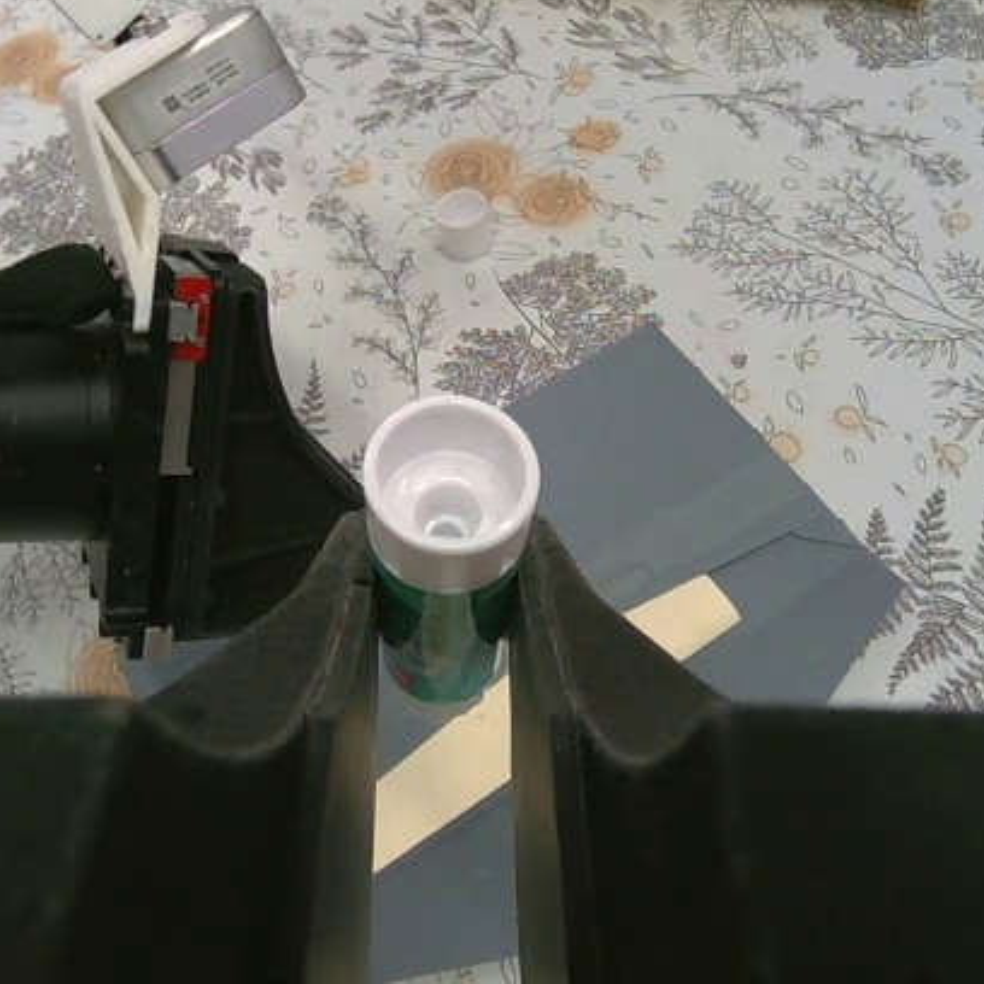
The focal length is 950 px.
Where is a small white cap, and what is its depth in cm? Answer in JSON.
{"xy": [464, 213], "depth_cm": 36.7}
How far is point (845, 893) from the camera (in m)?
0.03
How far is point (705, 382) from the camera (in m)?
0.33
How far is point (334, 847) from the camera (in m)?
0.09
